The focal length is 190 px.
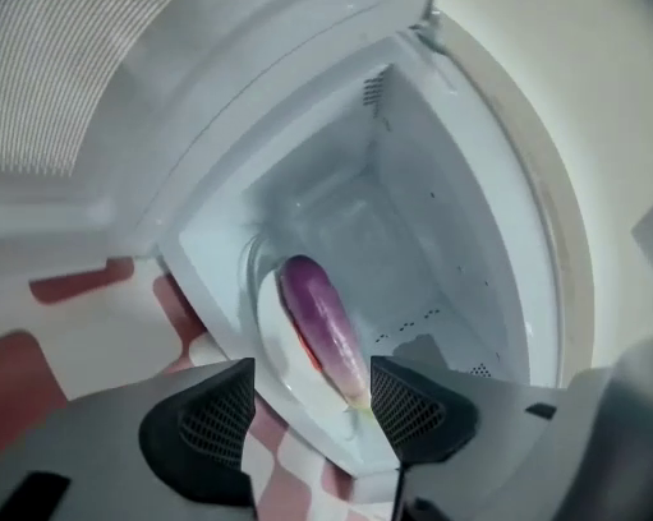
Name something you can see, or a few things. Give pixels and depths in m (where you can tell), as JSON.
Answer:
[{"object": "white plate", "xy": [268, 345]}, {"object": "eggplant", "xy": [321, 321], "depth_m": 0.151}, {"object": "microwave", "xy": [451, 258]}]

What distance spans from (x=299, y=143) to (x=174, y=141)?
2.85 inches

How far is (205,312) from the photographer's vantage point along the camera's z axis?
0.412ft

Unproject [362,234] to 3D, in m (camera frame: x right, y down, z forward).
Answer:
(0.062, -0.045, 0.331)

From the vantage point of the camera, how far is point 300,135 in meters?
0.10

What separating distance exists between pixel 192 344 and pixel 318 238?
0.847 ft

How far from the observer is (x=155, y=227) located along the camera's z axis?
96 mm

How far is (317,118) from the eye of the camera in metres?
0.10

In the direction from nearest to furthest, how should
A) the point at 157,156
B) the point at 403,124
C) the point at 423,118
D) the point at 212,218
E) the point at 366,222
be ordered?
1. the point at 157,156
2. the point at 423,118
3. the point at 403,124
4. the point at 212,218
5. the point at 366,222

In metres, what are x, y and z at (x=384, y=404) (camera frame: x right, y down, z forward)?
(0.028, 0.066, 0.076)

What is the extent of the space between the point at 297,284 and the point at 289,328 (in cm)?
4.1

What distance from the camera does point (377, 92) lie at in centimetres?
9.7

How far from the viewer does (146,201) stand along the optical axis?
0.252 feet

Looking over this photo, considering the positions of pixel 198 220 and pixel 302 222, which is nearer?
pixel 198 220

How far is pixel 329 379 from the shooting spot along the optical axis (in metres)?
0.16

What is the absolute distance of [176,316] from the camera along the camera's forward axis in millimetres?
128

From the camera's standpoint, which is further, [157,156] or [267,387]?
[267,387]

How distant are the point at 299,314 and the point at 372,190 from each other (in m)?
0.25
